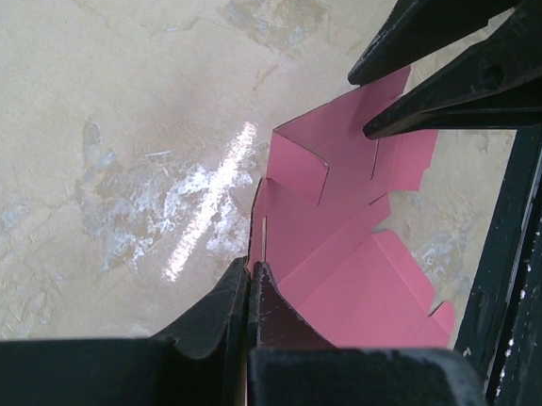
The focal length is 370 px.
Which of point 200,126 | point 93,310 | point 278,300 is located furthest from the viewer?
point 200,126

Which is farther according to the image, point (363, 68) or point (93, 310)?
point (93, 310)

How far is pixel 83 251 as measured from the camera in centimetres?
26.2

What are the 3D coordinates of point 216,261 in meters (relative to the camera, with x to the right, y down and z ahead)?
(-0.041, 0.044, 0.275)

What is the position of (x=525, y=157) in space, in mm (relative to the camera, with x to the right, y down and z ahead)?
(239, -42, 341)

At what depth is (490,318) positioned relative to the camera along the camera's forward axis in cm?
29.6

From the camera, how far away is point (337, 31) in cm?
34.2

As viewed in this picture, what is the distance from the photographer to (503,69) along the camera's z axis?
0.385ft

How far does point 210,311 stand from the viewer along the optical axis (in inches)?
3.58

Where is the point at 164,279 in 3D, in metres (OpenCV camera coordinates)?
(-0.078, 0.056, 0.267)

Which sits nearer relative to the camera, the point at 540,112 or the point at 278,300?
the point at 278,300

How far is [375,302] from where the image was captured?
27.8 centimetres

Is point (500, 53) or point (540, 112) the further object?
point (540, 112)

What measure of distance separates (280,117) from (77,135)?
161 mm

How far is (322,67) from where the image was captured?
0.33 meters

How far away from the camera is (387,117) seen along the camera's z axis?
6.84 inches

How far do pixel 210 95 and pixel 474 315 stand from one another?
0.28m

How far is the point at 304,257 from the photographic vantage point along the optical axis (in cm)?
22.5

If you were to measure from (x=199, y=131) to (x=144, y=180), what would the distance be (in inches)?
2.30

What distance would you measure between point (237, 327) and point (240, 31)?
0.996 feet

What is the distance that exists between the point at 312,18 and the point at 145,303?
287 mm

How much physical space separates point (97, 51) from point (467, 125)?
0.925ft

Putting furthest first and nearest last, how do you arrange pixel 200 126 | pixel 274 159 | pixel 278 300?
pixel 200 126
pixel 274 159
pixel 278 300
